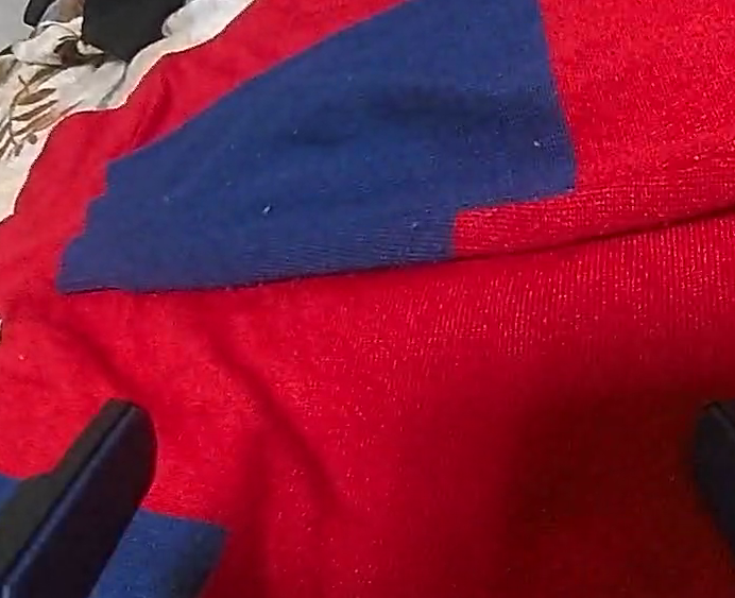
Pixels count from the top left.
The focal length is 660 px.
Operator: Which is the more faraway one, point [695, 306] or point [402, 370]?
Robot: point [402, 370]
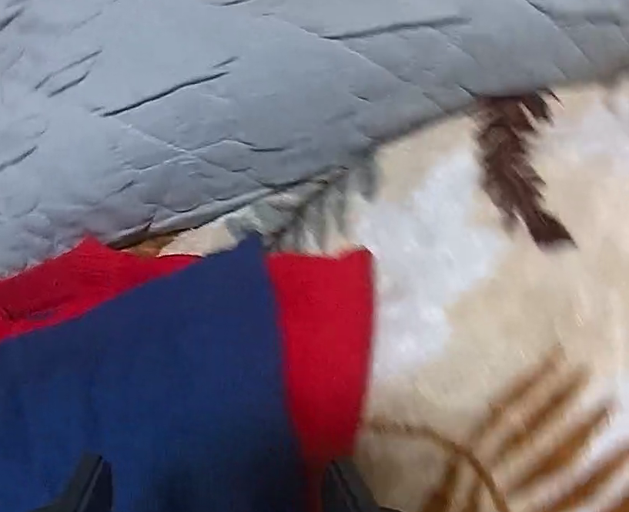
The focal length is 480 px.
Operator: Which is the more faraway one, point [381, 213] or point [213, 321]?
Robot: point [381, 213]
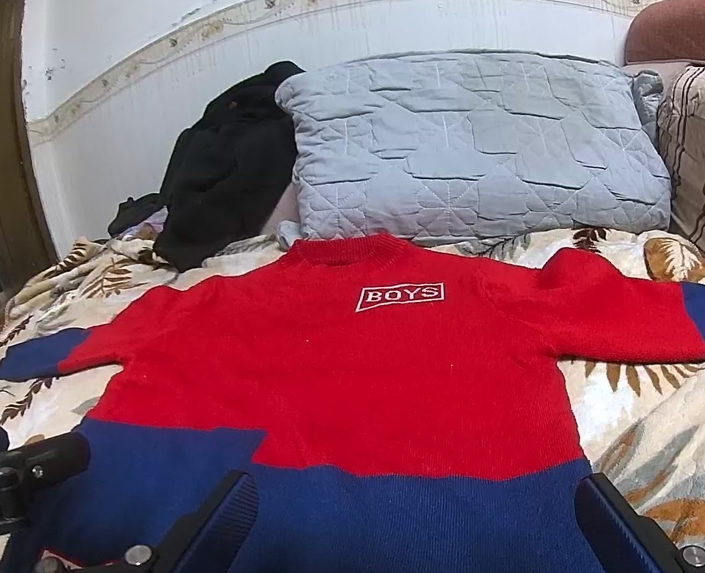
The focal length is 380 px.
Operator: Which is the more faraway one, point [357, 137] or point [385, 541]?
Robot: point [357, 137]
